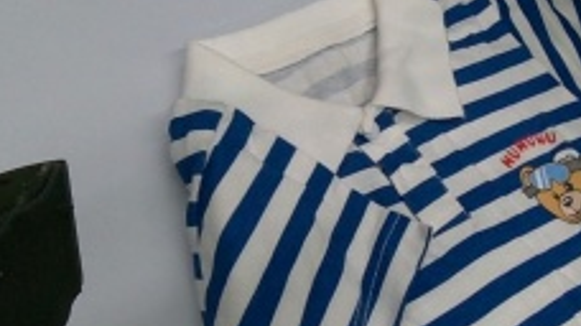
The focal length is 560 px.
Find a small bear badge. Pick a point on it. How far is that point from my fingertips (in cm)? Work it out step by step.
Where the fingertips would meet: pixel (359, 190), depth ≈ 11.2 cm
Small bear badge: pixel (559, 189), depth ≈ 25.6 cm
Forward = object depth - fingertip depth = 25.6 - 11.2 = 14.4 cm
Right of the fingertips ≈ 10.6 cm
Down from the fingertips ≈ 0.2 cm
Straight-line distance = sqrt(forward^2 + right^2 + down^2) = sqrt(14.4^2 + 10.6^2 + 0.2^2) = 17.9 cm
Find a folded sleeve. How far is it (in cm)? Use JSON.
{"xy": [319, 296], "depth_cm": 19.6}
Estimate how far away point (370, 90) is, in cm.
25.7
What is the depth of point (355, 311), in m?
0.203
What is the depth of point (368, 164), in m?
0.237
